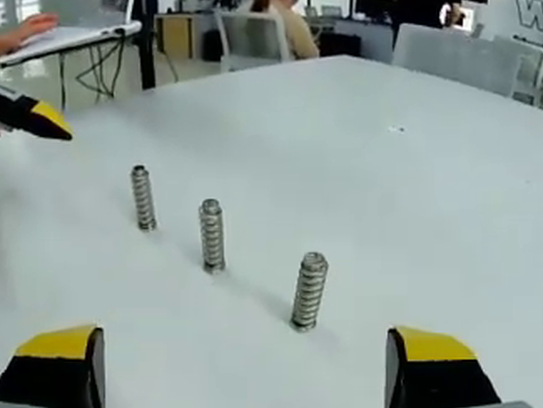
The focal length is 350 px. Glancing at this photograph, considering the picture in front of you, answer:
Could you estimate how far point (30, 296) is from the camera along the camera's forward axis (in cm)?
21.2

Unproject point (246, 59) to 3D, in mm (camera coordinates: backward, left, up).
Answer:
(-2054, 143, 890)

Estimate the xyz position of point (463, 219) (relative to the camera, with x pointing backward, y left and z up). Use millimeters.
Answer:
(-324, -197, -19)

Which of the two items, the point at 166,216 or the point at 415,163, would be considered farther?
the point at 415,163

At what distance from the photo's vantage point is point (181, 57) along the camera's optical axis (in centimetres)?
490.9

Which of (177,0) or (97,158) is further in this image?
(177,0)

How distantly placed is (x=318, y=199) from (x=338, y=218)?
35 millimetres

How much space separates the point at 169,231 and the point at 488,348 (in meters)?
0.268

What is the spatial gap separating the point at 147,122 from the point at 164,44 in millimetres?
5140

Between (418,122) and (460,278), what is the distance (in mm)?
402

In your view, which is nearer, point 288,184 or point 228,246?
point 228,246

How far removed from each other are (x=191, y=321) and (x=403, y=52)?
1.239 meters

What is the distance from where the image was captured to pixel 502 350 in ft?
0.623

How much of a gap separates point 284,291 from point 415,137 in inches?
14.96

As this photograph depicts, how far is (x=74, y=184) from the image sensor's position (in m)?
0.354

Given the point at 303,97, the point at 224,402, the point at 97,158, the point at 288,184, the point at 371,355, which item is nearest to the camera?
the point at 224,402

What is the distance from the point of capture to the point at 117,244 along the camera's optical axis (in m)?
0.274

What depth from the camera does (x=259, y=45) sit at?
1.922 metres

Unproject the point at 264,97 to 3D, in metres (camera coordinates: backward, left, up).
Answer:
(-0.663, 0.011, 0.205)

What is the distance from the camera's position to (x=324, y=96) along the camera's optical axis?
699 mm

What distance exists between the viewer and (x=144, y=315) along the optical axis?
0.708 feet

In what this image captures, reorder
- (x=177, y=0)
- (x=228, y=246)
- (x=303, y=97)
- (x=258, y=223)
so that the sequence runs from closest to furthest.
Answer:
1. (x=228, y=246)
2. (x=258, y=223)
3. (x=303, y=97)
4. (x=177, y=0)

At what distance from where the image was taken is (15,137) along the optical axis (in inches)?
18.75
